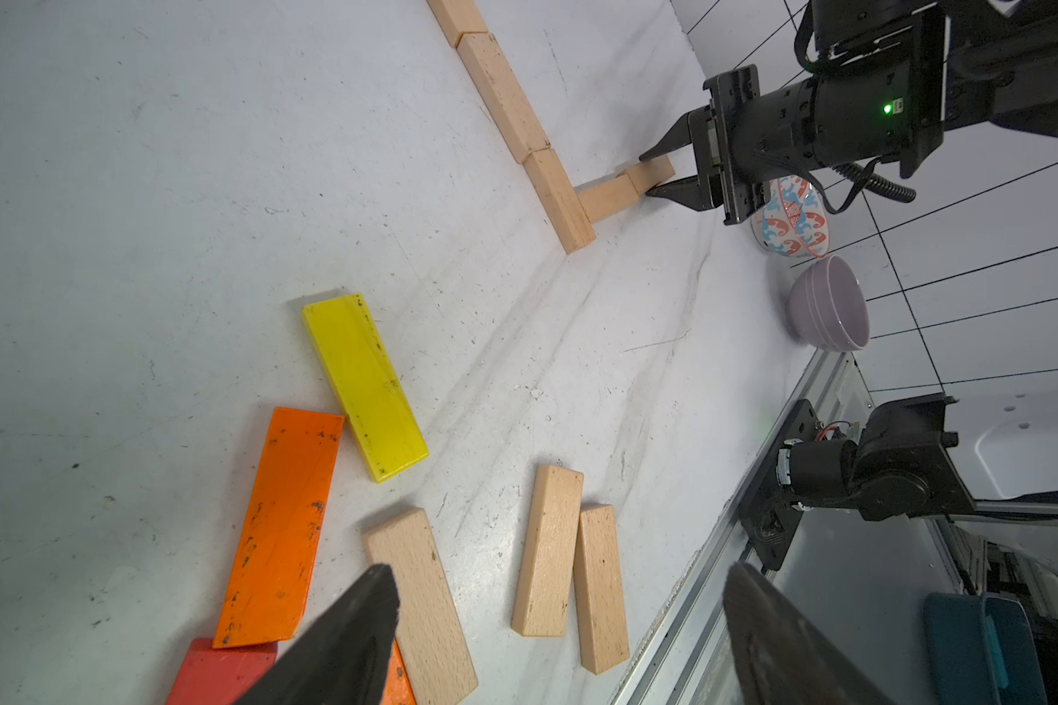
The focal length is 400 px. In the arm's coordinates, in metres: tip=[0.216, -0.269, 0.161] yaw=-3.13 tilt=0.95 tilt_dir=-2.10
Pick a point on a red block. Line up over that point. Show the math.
Red block: at (217, 676)
Going straight down, the gripper lands at: (398, 535)
Offset right in the image ~ -0.061 m
Offset up in the image ~ -0.042 m
Image right, in the arm's axes = (cos(yaw), sin(yaw)) = (cos(-3.13), sin(-3.13)) = (-1.000, -0.012)
Image up, in the arm's axes = (-sin(yaw), cos(yaw)) = (0.012, -1.000)
Move = offset right * image right + offset up * image up = -0.061 * (-1.000, -0.012) + (-0.042) * (0.012, -1.000) = (0.060, 0.043) m
New position = tip + move = (0.216, -0.269) + (0.060, 0.043) = (0.276, -0.226) m
Distance to move = sqrt(0.060**2 + 0.043**2) = 0.074 m
Lined up before the move (within 0.02 m)? 0.074 >= 0.02, so no
